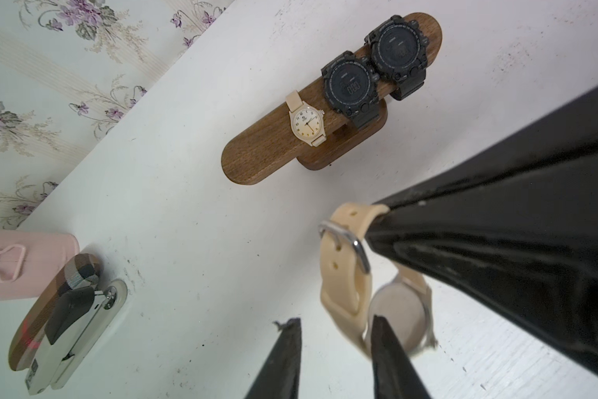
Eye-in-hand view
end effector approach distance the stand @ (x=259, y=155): 0.189 m
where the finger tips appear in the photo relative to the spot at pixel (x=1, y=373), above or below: above
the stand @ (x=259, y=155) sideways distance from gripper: 0.080 m left
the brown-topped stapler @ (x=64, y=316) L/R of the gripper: left
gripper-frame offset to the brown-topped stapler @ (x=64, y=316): 0.334 m left, then 0.194 m down, then 0.154 m forward
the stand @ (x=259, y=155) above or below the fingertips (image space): above
